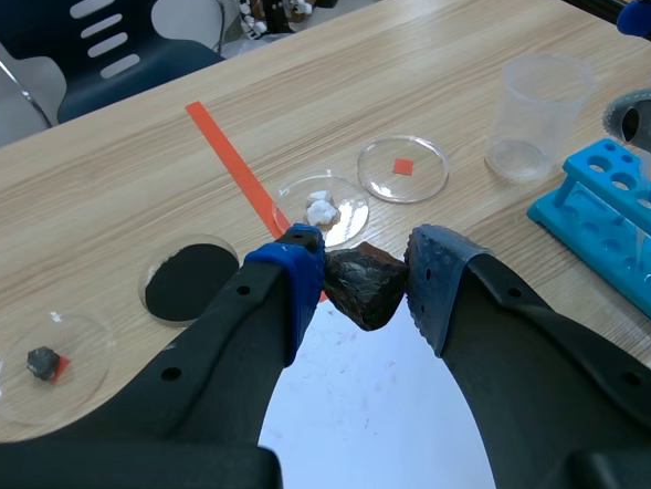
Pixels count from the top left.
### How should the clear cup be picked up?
Grip it gently by its sides and keep it upright so it doesn't get squashed or tip over.

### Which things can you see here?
I can see a gripper, dark and white stones, round clear dishes, a clear cup, a blue rack, orange tape, a white sheet and a chair.

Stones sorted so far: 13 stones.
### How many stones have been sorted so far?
13 stones

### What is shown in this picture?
A gripper holds a dark, rough stone above a wooden table set with clear dishes, a plastic cup and a blue rack.

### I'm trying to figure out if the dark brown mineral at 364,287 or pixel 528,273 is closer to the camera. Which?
the dark brown mineral at 364,287

